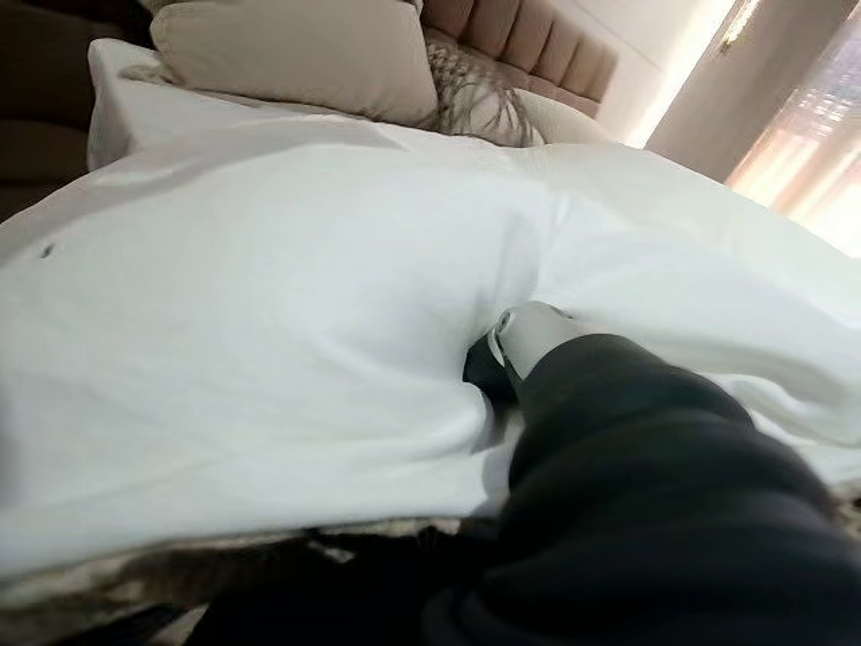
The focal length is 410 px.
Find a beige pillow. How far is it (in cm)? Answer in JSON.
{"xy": [351, 57], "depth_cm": 85.3}
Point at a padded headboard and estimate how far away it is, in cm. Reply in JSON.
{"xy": [536, 46], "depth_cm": 144.1}
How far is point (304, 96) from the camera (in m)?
0.794
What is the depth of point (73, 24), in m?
0.747
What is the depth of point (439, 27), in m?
1.211
